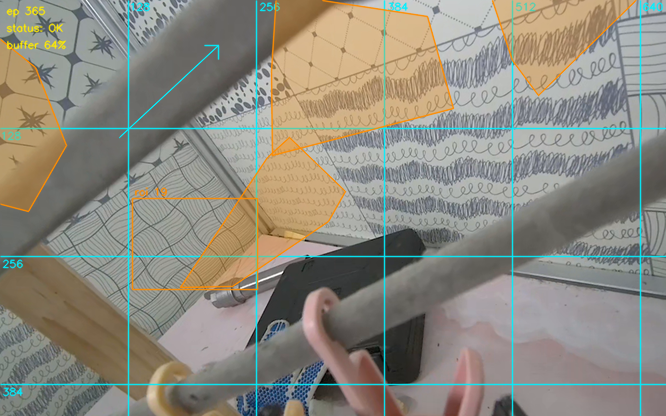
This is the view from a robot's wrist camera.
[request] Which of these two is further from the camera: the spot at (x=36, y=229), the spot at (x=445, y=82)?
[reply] The spot at (x=445, y=82).
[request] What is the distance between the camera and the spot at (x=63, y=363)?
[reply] 76.1 centimetres.
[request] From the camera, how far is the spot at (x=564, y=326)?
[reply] 34.6 centimetres.
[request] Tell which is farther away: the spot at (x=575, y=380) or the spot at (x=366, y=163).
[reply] The spot at (x=366, y=163).
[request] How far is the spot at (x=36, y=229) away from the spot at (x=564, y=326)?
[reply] 40.6 centimetres.
